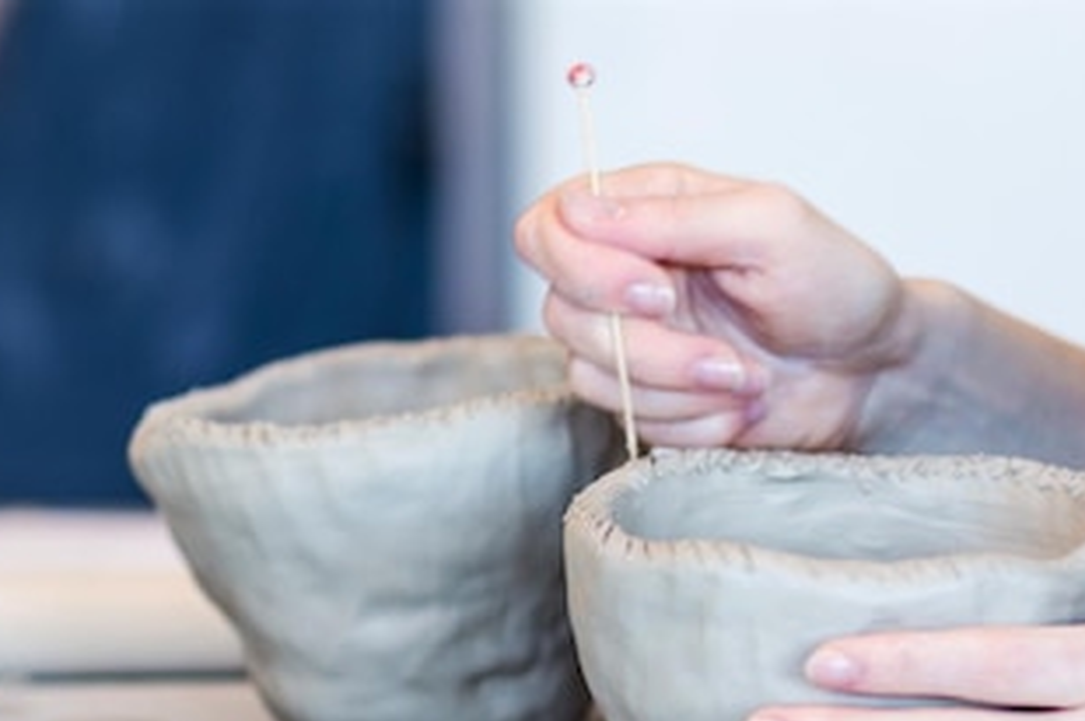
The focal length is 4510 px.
From one end to the other, the pottery needle tool at (596, 190) is roughly 0.4 ft.
Relative to the camera, the clay bowl at (796, 586) sits at a depth of 3.7 ft.
